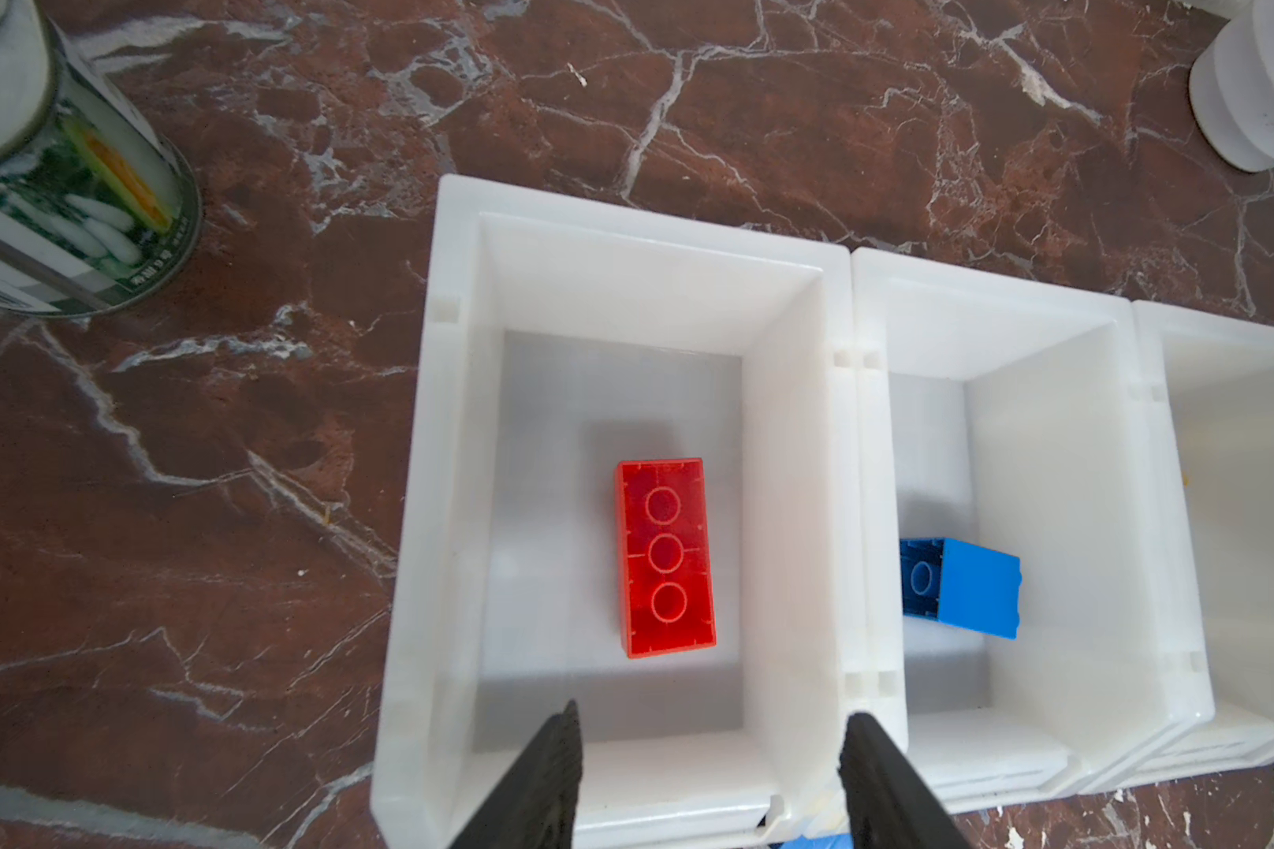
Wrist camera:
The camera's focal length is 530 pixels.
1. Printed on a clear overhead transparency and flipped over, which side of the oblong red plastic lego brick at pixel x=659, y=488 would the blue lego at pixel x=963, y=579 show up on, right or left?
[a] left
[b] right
a
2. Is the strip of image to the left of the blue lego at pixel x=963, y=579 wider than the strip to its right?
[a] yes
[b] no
a
